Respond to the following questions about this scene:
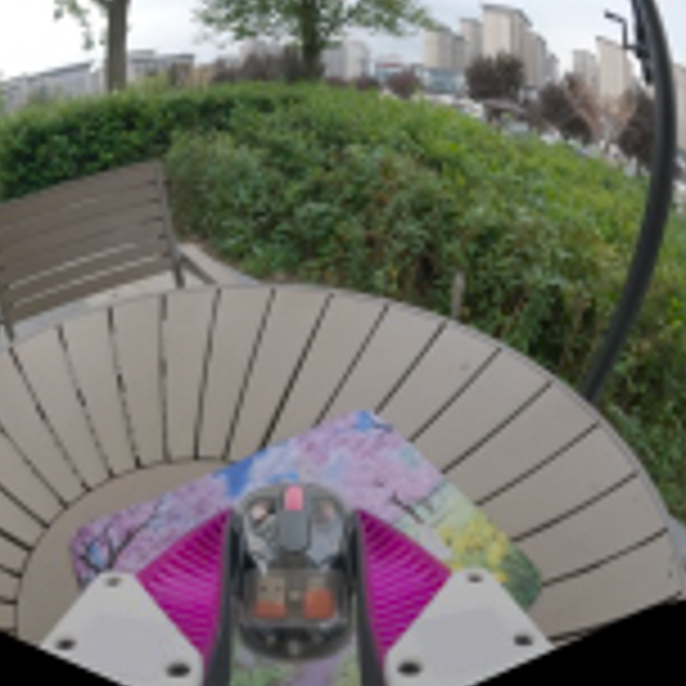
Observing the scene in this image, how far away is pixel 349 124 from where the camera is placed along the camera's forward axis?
242.3 centimetres

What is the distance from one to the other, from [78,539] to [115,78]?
492.1 cm

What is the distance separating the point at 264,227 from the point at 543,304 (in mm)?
1627

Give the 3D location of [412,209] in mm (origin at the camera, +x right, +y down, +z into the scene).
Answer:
(335, -620, 1754)

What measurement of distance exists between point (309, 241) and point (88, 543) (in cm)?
204.7

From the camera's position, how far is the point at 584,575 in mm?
212

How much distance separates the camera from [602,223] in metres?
1.545

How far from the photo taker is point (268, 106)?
318.7 centimetres

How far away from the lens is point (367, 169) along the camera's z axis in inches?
72.73

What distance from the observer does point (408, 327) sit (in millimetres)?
458

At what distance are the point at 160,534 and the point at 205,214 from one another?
2.479 meters

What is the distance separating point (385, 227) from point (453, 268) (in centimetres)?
37.9

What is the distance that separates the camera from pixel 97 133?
2.393 meters

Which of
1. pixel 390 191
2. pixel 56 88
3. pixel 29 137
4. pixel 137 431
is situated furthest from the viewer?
pixel 56 88

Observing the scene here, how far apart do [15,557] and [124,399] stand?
0.183 meters

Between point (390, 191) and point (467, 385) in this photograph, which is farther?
point (390, 191)

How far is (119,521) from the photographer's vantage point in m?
0.222

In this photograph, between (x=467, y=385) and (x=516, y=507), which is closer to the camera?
(x=516, y=507)

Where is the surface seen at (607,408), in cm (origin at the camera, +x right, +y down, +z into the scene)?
(96.3, 21.5, 116.9)

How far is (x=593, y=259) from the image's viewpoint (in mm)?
1167

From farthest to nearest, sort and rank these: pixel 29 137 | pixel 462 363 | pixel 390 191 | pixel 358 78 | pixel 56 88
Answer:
pixel 358 78 → pixel 56 88 → pixel 29 137 → pixel 390 191 → pixel 462 363

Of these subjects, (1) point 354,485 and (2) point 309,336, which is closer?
(1) point 354,485

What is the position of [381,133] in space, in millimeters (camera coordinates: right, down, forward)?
(274, -1331, 2250)
